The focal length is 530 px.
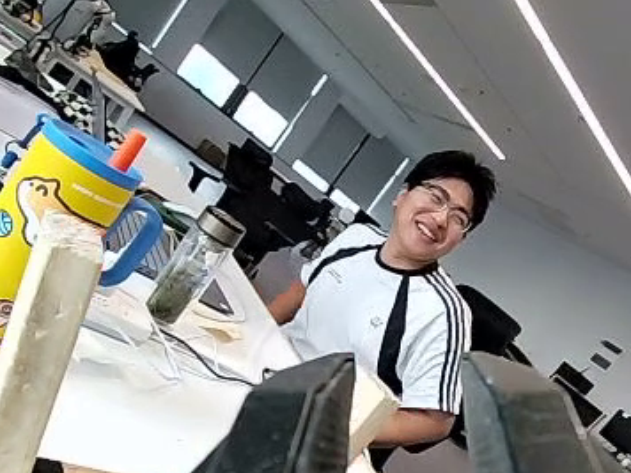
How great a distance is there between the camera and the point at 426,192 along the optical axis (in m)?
1.08

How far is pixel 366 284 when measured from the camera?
3.615 feet

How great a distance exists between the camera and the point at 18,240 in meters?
0.45

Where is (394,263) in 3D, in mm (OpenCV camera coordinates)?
(162, 54, 1105)

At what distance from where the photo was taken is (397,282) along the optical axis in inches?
42.67

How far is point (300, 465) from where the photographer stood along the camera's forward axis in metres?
0.06

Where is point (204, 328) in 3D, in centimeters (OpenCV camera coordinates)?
(-15.8, 13.4, 79.1)

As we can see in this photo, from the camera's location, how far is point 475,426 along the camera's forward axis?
7.5 cm

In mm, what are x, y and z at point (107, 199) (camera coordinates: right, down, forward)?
(-158, -25, 458)

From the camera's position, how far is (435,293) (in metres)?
1.07

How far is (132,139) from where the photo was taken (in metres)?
0.49

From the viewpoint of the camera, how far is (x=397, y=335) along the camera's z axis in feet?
3.40
